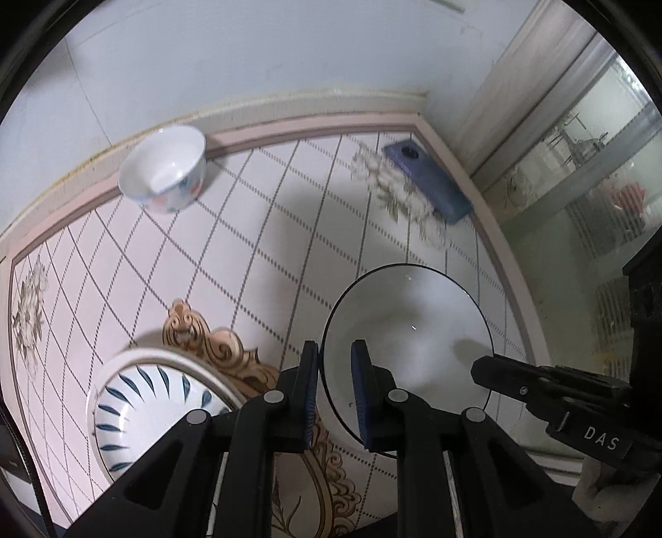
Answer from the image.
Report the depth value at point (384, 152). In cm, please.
roughly 34.3 centimetres
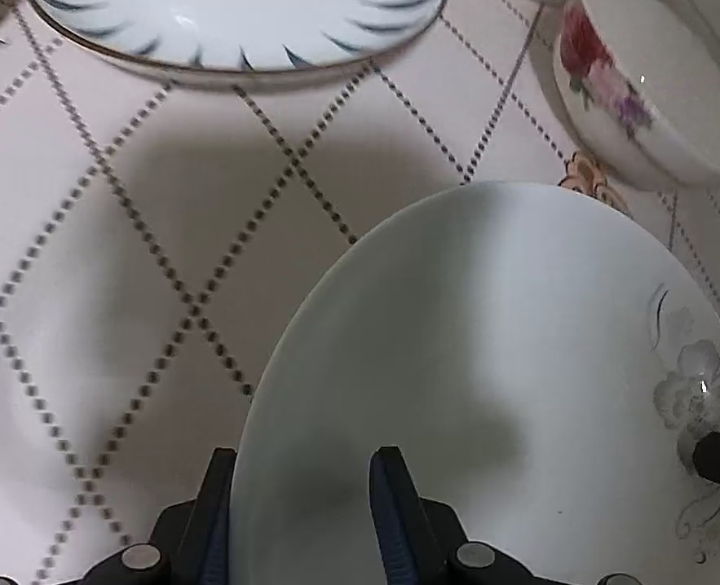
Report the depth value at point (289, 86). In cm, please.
roughly 17.7 centimetres
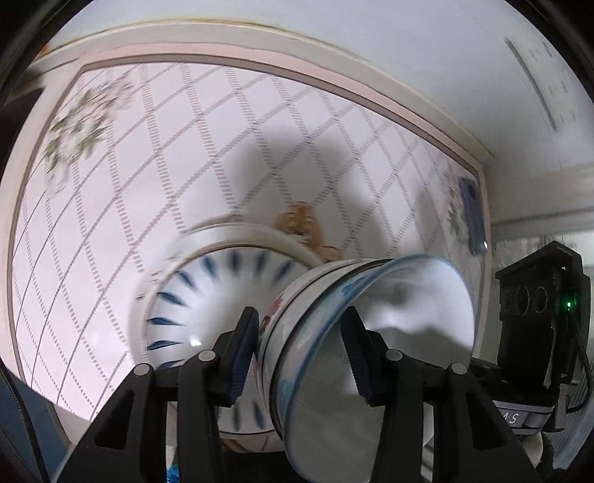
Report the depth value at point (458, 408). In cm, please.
roughly 4.5 centimetres
